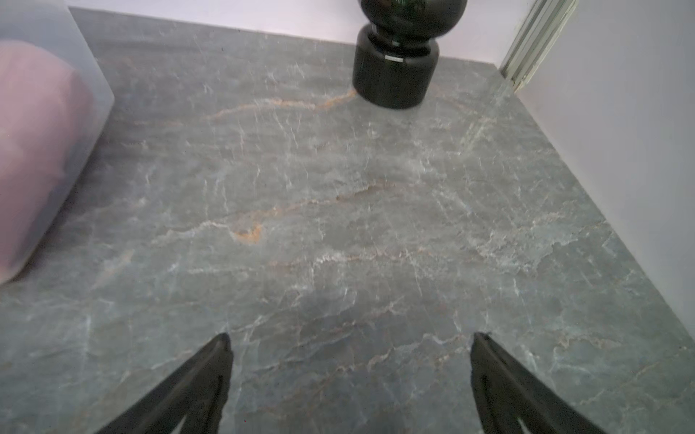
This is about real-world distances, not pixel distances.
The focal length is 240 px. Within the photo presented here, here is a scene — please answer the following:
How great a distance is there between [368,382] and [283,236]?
0.320 ft

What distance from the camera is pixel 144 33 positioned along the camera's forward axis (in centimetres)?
29.6

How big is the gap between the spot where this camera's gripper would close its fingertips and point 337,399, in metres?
0.048

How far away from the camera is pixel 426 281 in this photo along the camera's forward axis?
16.6 centimetres

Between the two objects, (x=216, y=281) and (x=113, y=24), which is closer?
(x=216, y=281)

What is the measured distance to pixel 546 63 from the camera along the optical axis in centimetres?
35.3

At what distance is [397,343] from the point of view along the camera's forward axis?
14.2 centimetres

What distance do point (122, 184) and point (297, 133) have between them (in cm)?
13.9

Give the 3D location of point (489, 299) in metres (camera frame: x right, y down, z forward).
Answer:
(0.096, 0.055, 0.164)

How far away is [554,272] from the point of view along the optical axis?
182mm

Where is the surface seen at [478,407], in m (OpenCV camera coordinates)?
(0.047, 0.066, 0.088)

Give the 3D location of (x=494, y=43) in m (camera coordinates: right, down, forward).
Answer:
(0.209, -0.225, 0.346)

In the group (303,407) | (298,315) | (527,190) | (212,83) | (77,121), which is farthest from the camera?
(212,83)

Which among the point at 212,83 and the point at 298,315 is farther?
the point at 212,83

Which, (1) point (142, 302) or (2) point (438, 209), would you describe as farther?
(2) point (438, 209)

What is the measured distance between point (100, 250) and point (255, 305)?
0.335 ft

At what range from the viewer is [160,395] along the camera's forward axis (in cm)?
6.6

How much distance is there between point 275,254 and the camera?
0.162 m

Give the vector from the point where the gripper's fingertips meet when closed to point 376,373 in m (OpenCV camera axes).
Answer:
(0.015, 0.031, 0.037)

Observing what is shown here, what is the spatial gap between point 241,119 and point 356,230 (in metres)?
0.152

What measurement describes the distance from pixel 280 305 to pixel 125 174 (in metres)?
0.153

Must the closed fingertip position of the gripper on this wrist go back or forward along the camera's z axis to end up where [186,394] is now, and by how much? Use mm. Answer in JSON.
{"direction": "back", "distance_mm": 27}

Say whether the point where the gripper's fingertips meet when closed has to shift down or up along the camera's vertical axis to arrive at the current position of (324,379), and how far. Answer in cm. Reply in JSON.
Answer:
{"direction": "down", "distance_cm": 3.1}

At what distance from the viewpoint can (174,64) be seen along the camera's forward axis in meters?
0.268

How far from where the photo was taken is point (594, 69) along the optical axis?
0.296 metres

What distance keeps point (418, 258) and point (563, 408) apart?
11.2 centimetres

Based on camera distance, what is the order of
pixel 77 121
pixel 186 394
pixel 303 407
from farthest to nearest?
pixel 77 121, pixel 303 407, pixel 186 394
